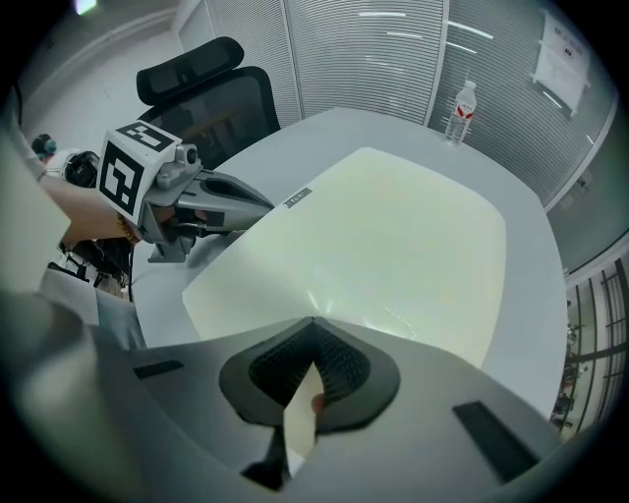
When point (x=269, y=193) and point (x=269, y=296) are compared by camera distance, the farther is point (x=269, y=193).
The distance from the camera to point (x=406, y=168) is 18 centimeters.
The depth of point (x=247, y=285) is 13 centimeters.
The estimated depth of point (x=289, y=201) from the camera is 16 centimeters.
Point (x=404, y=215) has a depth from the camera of 14 centimeters.
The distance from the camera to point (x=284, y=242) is 15 centimeters.
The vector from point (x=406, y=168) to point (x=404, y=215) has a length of 9 centimeters.
